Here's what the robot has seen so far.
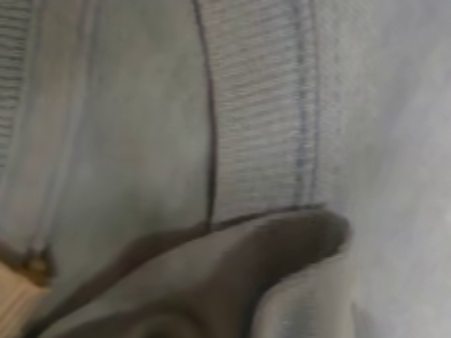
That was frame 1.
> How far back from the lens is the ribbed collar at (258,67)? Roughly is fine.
approx. 11 centimetres
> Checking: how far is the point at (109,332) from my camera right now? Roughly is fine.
approx. 12 centimetres
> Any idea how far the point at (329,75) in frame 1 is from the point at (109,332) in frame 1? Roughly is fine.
approx. 6 centimetres
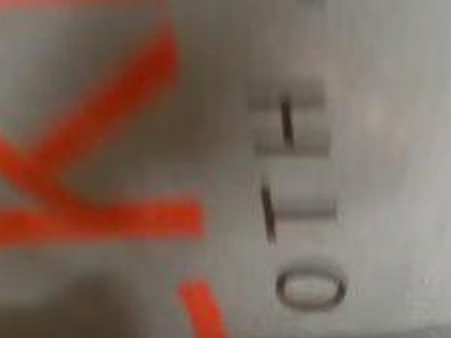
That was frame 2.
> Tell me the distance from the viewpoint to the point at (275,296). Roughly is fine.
approx. 13 centimetres
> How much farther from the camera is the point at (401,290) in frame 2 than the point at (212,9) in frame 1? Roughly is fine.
2 centimetres
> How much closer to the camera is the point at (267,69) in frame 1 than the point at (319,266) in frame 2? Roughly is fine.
2 centimetres
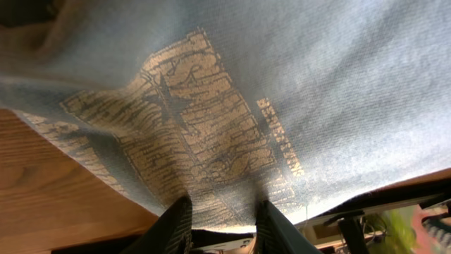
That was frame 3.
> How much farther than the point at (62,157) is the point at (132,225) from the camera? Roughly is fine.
approx. 13 centimetres
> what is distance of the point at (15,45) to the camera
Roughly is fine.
approx. 7 centimetres
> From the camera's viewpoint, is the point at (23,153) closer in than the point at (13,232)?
yes
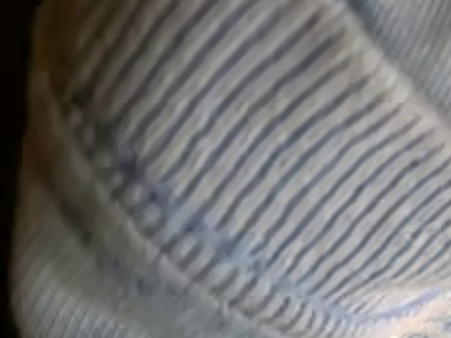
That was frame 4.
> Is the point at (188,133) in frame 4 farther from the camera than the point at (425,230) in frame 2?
no
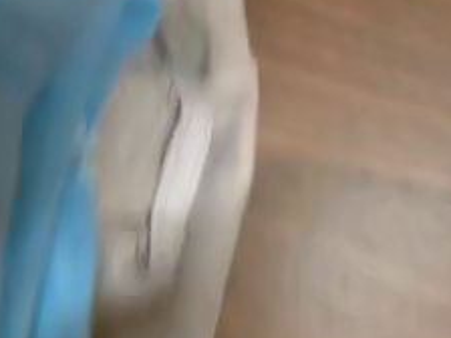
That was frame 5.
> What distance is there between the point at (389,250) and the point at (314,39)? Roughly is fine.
approx. 7 centimetres
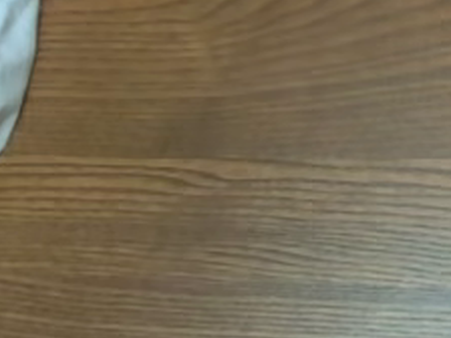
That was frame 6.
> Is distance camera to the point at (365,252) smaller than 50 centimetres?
yes
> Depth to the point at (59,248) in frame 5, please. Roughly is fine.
approx. 14 centimetres
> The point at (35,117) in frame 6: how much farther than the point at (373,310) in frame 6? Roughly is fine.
approx. 7 centimetres
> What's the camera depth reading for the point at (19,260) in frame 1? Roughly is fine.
approx. 11 centimetres
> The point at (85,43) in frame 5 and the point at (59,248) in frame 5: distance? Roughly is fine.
approx. 5 centimetres
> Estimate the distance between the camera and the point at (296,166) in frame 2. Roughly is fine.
approx. 13 centimetres
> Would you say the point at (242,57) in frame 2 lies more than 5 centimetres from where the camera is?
yes
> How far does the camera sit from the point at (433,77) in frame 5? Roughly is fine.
approx. 22 centimetres
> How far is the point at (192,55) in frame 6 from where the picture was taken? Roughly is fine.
approx. 41 centimetres
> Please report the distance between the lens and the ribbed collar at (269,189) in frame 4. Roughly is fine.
approx. 6 centimetres
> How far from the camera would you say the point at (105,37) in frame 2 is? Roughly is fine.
approx. 12 centimetres
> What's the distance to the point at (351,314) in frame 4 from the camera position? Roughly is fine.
approx. 7 centimetres
